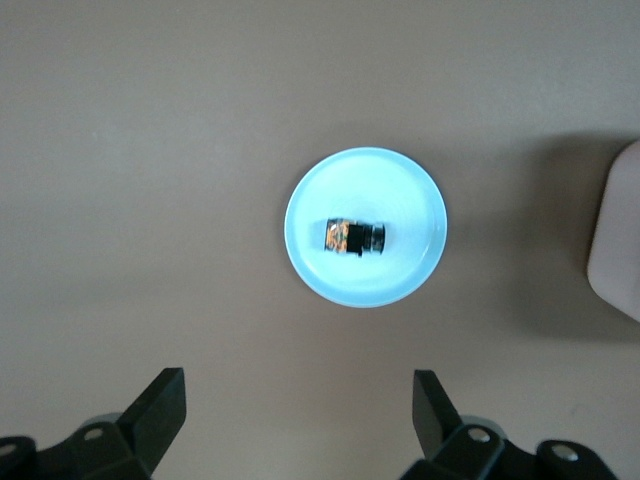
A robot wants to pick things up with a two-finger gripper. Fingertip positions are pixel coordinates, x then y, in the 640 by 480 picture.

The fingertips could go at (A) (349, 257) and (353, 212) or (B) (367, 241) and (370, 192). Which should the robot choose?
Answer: A

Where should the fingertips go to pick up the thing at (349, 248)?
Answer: [[351, 259], [356, 211]]

